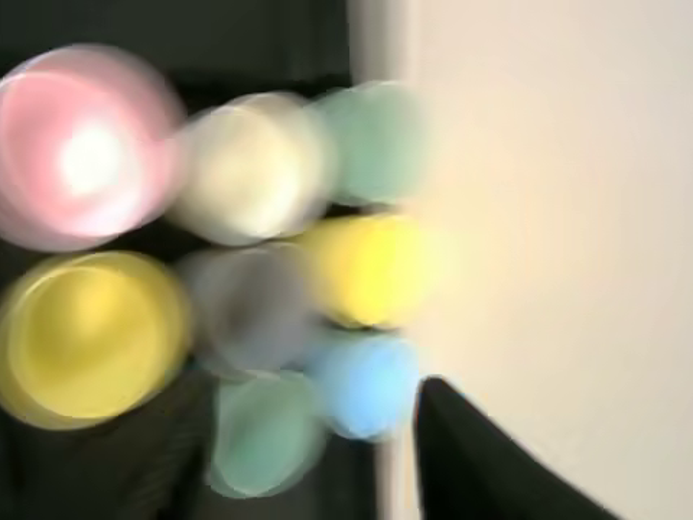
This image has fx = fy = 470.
Prompt: Tell me the distance from the viewpoint to the point at <377, 318>. (in millimeters)
Response: 378 millimeters

Prompt: If I'm looking through this camera, how far away is the point at <425, 480>? (in millimeters)
Response: 90 millimeters

Prompt: Looking at this photo, what's the depth of the point at <599, 33>? (in millimeters)
Response: 425 millimeters

Prompt: Who is nearer to the camera, the point at <31, 426> or the point at <454, 126>?
Response: the point at <31, 426>

Prompt: What's the distance from my viewpoint to the point at <563, 384>? (in millimeters)
Response: 457 millimeters

Prompt: Can you tell how far the point at <328, 165> is from the camera? (in millimeters)
Response: 340 millimeters

